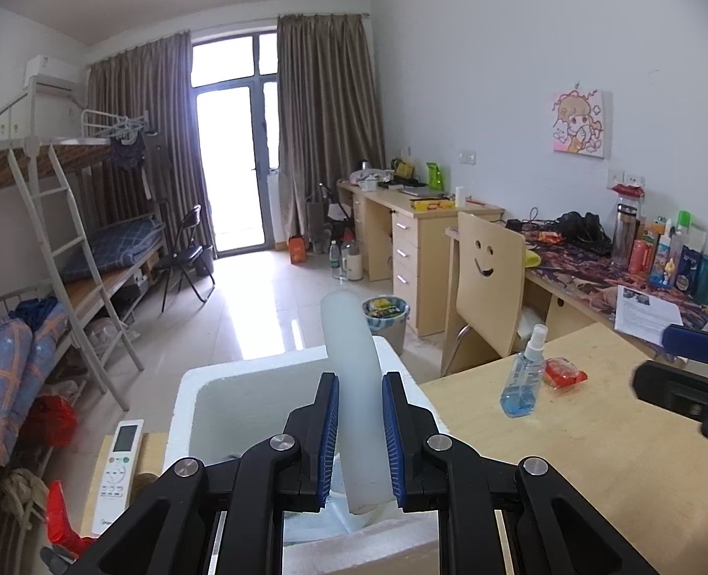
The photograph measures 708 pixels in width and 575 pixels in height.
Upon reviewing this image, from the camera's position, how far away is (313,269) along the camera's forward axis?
9.690ft

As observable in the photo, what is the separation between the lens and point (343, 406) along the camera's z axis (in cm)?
11.6

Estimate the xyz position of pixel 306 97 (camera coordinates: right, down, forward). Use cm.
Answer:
(-50.2, -200.5, 288.9)

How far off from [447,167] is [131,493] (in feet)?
7.871

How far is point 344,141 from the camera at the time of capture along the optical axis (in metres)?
3.195

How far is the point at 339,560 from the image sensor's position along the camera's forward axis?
99 millimetres

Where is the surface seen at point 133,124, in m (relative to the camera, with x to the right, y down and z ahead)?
(-1.893, -1.424, 1.964)

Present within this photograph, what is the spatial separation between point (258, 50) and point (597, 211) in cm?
356.2

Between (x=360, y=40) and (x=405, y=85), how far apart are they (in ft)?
3.485

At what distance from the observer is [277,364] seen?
0.780 feet

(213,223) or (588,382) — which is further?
(213,223)

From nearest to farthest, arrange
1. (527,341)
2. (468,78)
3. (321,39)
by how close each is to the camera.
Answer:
(527,341) → (468,78) → (321,39)

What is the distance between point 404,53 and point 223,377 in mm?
3088

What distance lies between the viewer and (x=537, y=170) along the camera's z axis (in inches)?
51.23

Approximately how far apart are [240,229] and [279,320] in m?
1.819

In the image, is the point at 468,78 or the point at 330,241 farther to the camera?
the point at 330,241

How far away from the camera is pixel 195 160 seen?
290.4cm

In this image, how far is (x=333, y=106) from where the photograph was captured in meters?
3.009

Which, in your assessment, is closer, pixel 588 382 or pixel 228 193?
pixel 588 382

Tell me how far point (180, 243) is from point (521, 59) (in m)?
3.267

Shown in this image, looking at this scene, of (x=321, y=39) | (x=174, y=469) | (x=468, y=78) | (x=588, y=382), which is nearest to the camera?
(x=174, y=469)

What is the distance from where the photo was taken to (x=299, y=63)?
274.1 cm

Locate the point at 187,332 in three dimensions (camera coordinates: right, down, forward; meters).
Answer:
(-1.177, 0.309, 2.003)
